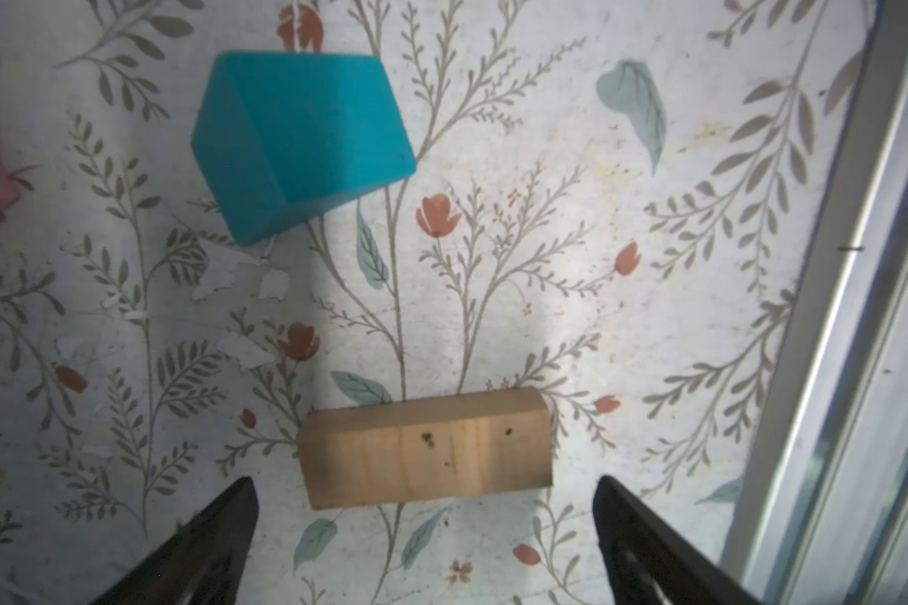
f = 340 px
Would turning the camera right swing it toward or away from the teal block near (300, 141)?
=> away from
If this photo were mirrored horizontally, would the plain tan wooden bar near (462, 444) appear to the right or left of the teal block near (300, 141)?
=> left
